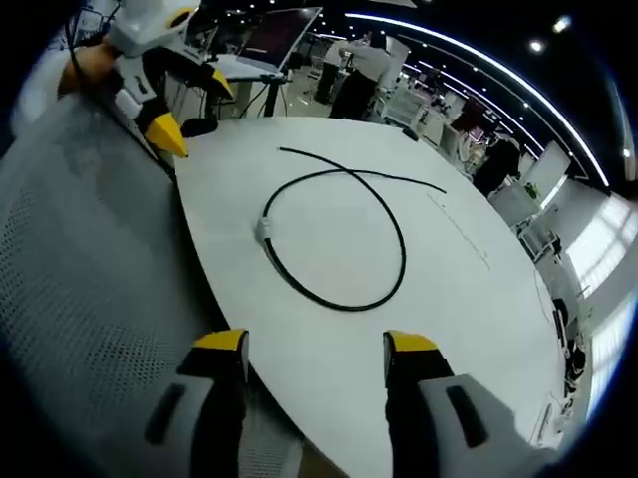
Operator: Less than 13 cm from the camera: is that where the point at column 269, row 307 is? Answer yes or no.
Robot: no
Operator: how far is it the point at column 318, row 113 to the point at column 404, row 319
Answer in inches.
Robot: 140.0 in
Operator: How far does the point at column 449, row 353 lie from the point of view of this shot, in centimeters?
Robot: 24.6 cm
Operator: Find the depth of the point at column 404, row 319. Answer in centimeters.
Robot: 26.6 cm
